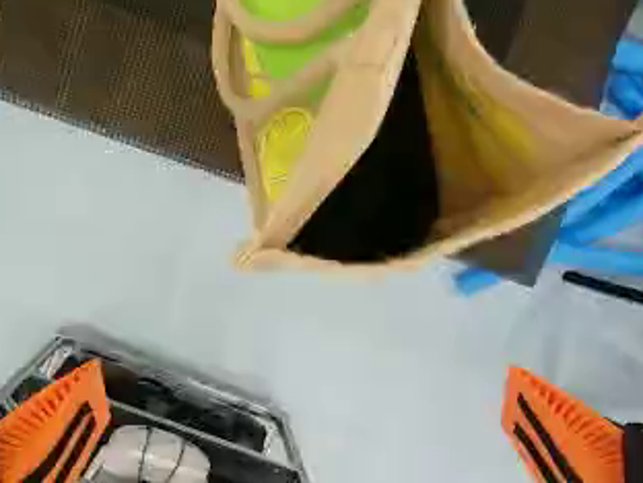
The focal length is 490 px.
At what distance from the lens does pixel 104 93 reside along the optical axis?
18.68 inches

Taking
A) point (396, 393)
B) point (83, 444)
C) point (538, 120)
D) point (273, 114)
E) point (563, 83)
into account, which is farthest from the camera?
point (396, 393)

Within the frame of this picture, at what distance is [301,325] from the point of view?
1.212 metres

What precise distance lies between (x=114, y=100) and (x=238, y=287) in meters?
0.736

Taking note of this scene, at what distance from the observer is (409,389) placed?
129.1 centimetres

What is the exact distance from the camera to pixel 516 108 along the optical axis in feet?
0.799

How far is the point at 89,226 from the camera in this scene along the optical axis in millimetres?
1086

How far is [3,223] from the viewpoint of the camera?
1.047 m

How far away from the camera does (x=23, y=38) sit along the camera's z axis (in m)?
0.454

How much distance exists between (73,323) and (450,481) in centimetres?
107.4

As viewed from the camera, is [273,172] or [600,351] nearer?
[273,172]

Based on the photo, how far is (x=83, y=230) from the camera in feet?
3.556

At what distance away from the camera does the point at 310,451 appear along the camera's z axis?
1.248 metres

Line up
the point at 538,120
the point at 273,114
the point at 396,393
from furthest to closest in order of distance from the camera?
1. the point at 396,393
2. the point at 273,114
3. the point at 538,120

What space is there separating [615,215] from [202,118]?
1.072 meters

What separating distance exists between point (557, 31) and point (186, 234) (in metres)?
0.835

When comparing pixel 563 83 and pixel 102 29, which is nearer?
pixel 102 29

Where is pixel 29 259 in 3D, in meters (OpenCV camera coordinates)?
(-0.646, 0.040, 1.065)

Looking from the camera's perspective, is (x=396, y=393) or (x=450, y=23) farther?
(x=396, y=393)

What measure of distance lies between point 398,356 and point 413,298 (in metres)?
0.156

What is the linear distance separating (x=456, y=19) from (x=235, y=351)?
104.9 centimetres

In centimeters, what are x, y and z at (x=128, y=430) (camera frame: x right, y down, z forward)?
(-29.6, 29.0, 72.9)

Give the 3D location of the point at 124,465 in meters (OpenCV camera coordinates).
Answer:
(-0.287, 0.327, 0.688)
